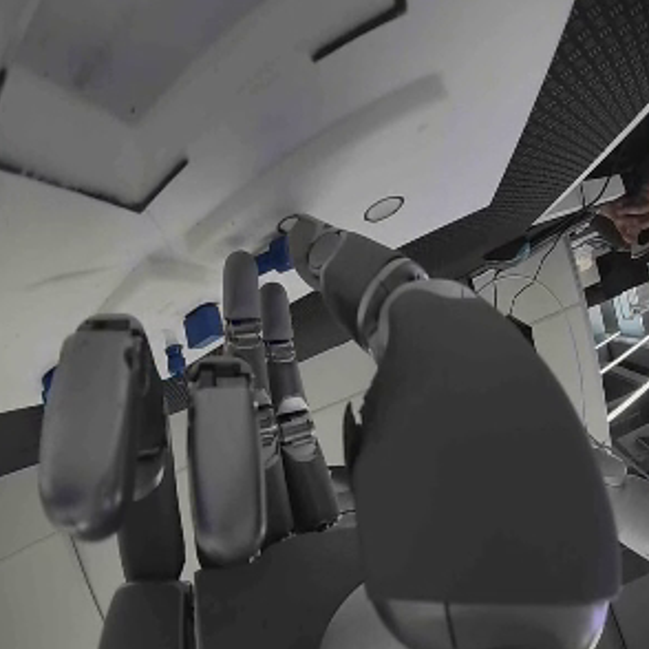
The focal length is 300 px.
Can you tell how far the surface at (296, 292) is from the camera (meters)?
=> 0.251 m.
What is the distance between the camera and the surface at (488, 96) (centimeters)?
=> 9.4 cm.
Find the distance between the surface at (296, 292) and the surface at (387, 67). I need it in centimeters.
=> 18.7 cm.
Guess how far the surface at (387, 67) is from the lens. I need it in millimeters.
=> 72 mm.
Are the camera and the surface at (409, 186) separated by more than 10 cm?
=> Yes.
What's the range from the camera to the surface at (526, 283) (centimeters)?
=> 105.6 cm.
